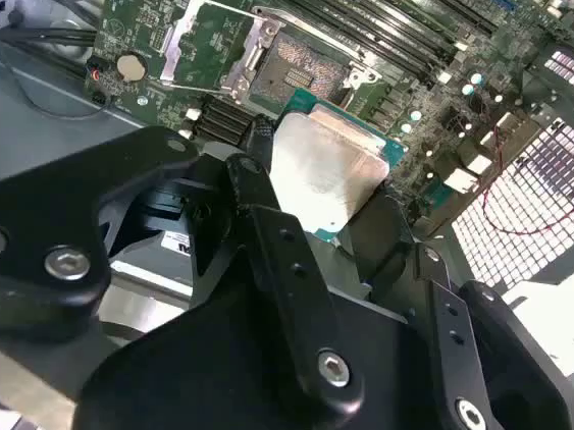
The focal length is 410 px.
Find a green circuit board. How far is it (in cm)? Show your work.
Pixel: (429, 19)
Edge pixels: (89, 76), (520, 76)
Size in the image = 520 − 89 = 431 px
Actual size ≈ 31.3 cm
Depth = focal length × actual size / size in the image = 410 × 31.3 / 431 = 29.8 cm
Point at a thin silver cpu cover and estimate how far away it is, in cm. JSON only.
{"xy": [329, 167], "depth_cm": 14.4}
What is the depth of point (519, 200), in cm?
27.8
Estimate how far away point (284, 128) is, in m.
0.140
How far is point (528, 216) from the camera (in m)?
0.266
